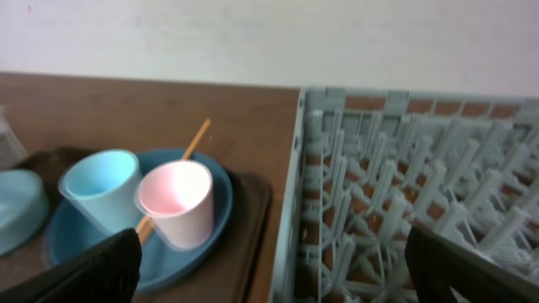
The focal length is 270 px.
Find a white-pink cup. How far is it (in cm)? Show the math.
Position in the image: (174, 193)
Endpoints: (172, 162), (179, 249)
Size in pixels = √((179 - 172)² + (249 - 162)²) = 87 px
Physical size ≈ 9.8 cm
Distance = focal length · physical size / size in pixels = 270 · 9.8 / 87 = 30.4 cm
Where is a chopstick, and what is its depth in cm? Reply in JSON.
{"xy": [145, 226], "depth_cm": 31.7}
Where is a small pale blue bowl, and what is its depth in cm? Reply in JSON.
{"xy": [34, 210], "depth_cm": 33.7}
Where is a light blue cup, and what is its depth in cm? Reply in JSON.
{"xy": [98, 184], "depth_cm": 32.1}
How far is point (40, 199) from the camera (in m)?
0.347
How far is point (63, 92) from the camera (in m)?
0.637
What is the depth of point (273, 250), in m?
0.321
